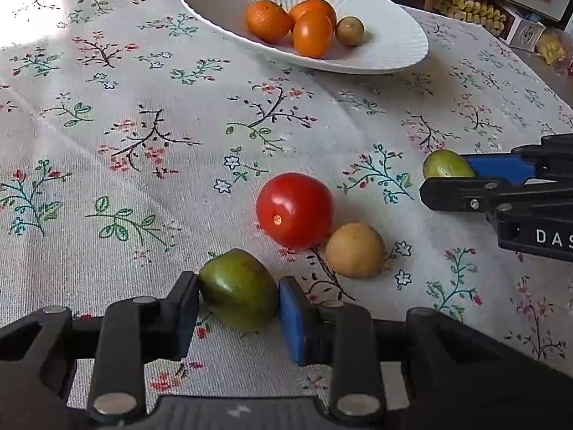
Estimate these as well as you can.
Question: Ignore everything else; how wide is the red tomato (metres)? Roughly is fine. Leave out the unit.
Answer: 0.04

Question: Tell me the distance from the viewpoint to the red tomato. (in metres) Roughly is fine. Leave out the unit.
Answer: 0.18

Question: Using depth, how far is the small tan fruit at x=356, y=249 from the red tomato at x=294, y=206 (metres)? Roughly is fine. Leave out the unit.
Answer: 0.03

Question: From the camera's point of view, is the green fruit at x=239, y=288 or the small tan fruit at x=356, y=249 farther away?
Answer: small tan fruit

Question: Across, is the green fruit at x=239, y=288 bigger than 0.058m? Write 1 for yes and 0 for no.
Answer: 0

